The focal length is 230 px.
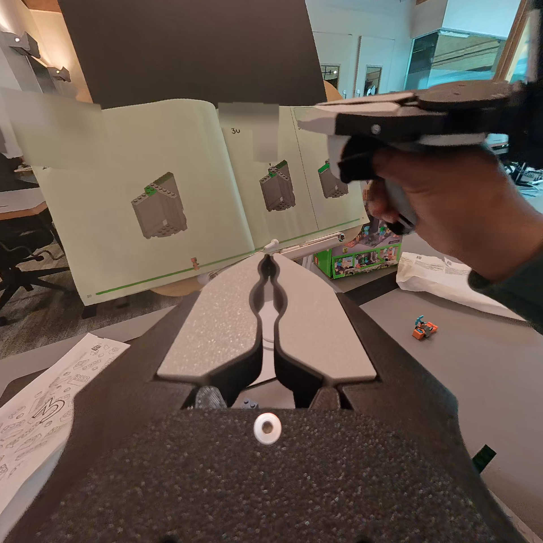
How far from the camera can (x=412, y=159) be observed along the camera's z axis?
164 mm

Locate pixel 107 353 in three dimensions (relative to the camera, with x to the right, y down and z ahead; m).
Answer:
(-0.265, 0.133, 0.368)

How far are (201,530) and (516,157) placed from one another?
235 mm

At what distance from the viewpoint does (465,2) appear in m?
3.906

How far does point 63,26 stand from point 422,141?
7475mm

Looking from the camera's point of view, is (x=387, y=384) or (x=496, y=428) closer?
(x=387, y=384)

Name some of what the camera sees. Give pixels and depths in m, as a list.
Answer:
- pale green open instruction booklet [164, 188]: 0.236 m

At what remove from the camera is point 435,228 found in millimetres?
184

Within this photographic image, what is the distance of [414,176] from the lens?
16.7 centimetres

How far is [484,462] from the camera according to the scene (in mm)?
191

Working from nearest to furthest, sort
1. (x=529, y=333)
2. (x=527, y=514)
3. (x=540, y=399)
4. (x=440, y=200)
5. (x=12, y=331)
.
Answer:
(x=440, y=200)
(x=527, y=514)
(x=540, y=399)
(x=529, y=333)
(x=12, y=331)

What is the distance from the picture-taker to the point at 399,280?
49.6 centimetres

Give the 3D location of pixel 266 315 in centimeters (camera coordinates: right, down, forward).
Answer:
(-1.0, 8.5, 44.0)

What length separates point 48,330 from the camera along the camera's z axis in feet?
4.779

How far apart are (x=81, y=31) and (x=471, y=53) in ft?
22.554

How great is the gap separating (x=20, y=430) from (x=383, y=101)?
19.75 inches

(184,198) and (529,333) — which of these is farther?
(529,333)

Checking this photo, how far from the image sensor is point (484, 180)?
155 mm
